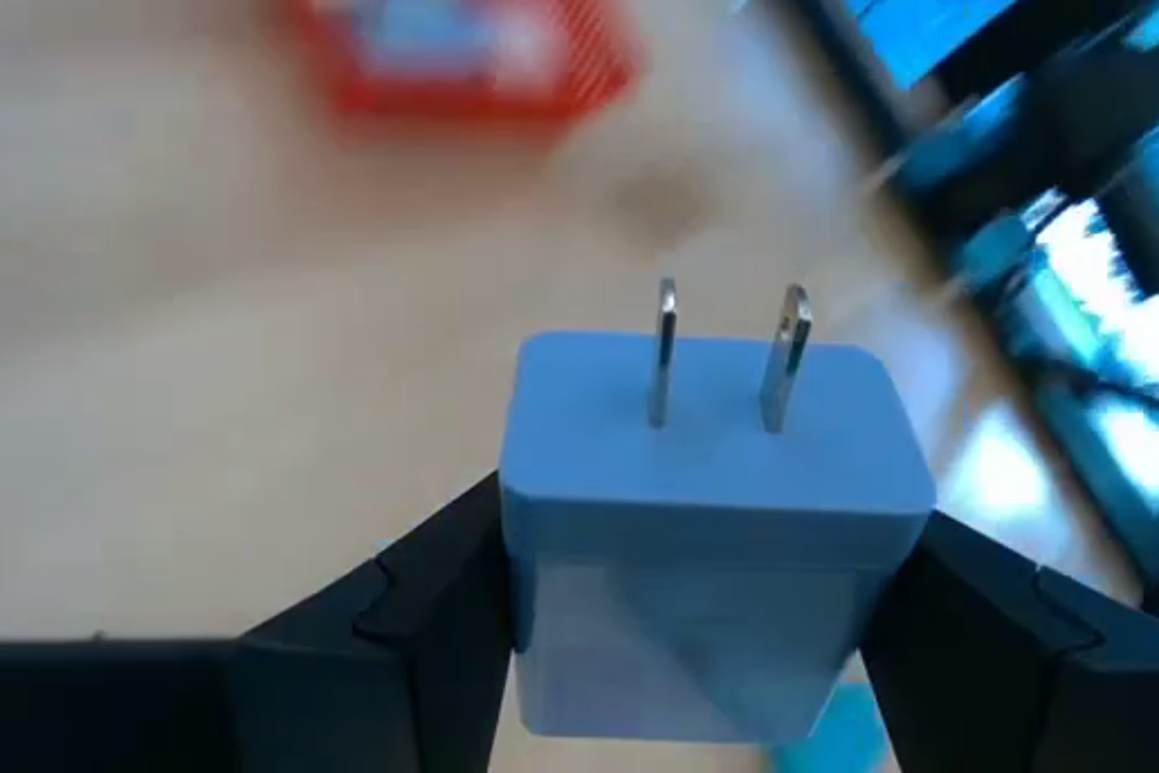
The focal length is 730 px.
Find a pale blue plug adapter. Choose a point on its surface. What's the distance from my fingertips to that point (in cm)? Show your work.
Where the fingertips would meet: at (678, 502), depth ≈ 11.0 cm
Pale blue plug adapter: at (706, 529), depth ≈ 7.6 cm
Ahead = object depth − fingertip depth = 7.6 − 11.0 = -3.4 cm
Right of the fingertips ≈ 0.0 cm
Down from the fingertips ≈ -0.3 cm
Distance = √(ahead² + right² + down²) = √((-3.4)² + 0.0² + (-0.3)²) = 3.4 cm
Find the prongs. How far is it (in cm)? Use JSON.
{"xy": [785, 365], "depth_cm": 7.8}
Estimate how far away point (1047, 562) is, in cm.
52.8
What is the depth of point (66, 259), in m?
0.233
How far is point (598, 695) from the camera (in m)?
0.098
